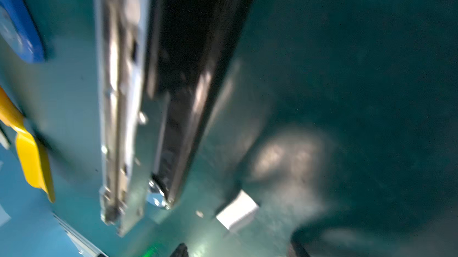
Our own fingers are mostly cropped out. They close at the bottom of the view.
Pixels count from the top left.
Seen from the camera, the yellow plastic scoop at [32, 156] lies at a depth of 23.3 cm.
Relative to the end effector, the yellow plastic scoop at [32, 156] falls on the left.
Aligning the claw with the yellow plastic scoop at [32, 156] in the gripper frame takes 25.3 cm to the left and 2.9 cm down.
